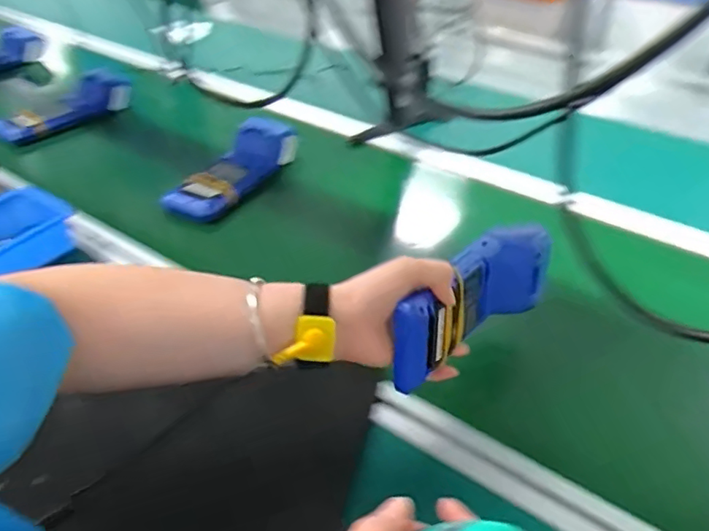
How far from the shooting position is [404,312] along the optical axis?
40.8 cm

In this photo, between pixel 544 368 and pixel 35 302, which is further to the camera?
pixel 544 368

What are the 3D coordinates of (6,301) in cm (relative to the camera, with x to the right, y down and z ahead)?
(-19.6, 2.0, 32.0)

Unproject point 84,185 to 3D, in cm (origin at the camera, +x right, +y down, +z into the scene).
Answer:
(-43.1, -12.8, 90.7)

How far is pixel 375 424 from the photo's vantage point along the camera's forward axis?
497 mm

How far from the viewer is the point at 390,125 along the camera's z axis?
0.929 meters

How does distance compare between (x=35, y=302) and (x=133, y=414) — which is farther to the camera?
(x=133, y=414)

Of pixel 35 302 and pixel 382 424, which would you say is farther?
pixel 382 424

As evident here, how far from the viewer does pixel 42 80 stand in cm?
101.1

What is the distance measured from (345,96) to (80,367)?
0.805 meters

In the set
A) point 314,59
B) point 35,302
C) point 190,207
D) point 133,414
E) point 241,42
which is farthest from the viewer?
point 241,42

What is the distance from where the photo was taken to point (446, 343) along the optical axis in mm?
449

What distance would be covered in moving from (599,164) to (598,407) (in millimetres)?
363

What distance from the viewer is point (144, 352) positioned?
0.385m

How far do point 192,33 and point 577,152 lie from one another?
2.746ft

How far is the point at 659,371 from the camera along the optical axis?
0.708 meters

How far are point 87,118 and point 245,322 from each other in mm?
635

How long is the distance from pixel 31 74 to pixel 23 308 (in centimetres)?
85.9

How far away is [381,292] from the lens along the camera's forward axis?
1.363ft

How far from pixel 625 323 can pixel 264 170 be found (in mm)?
522

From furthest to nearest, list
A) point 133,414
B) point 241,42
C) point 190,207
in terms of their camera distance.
point 241,42 > point 190,207 > point 133,414

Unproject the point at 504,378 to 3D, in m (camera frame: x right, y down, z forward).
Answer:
(0.207, 0.156, 0.783)

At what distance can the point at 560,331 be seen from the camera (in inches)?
29.42
